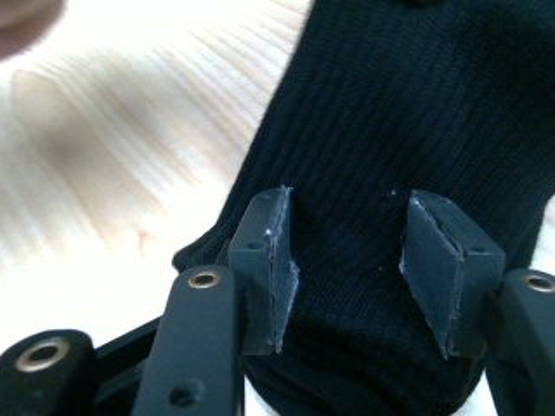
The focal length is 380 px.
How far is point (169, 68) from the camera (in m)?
0.175
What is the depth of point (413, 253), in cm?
9.2
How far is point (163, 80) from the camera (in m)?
0.171
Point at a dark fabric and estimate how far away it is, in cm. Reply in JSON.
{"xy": [455, 99], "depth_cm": 9.7}
